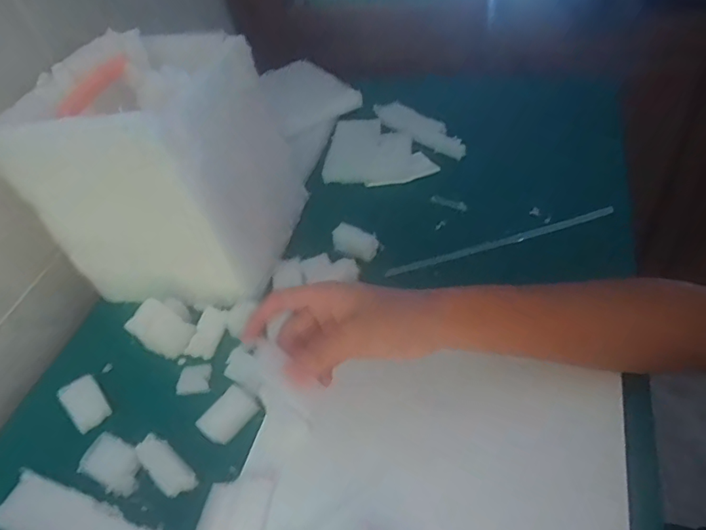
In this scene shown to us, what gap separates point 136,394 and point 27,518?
13.1 centimetres

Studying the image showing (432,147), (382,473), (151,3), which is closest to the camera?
(382,473)

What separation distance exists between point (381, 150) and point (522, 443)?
445 millimetres

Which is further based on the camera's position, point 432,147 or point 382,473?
point 432,147

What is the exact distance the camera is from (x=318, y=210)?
69.8cm

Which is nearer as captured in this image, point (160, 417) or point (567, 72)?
point (160, 417)

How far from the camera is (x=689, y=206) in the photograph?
0.972 m

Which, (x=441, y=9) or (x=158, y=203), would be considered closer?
(x=158, y=203)

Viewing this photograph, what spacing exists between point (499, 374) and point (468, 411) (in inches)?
1.71

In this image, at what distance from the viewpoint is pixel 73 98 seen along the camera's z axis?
505 millimetres

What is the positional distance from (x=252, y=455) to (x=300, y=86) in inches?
25.02

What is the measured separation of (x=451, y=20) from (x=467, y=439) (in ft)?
2.978

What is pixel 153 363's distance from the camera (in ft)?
1.753

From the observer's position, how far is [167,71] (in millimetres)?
473

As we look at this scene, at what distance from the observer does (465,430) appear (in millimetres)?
441

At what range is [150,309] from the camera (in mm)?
518

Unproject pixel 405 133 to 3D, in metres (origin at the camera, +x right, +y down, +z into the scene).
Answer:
(0.077, -0.194, 0.744)

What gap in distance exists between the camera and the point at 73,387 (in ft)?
1.678

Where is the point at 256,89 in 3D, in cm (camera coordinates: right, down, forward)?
(-11.0, -20.0, 57.8)

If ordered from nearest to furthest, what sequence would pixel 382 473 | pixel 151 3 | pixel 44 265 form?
pixel 382 473
pixel 44 265
pixel 151 3

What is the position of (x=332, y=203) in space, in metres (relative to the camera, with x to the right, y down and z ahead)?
(-0.029, -0.084, 0.695)

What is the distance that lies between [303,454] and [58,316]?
347 millimetres

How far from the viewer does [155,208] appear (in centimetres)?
49.0
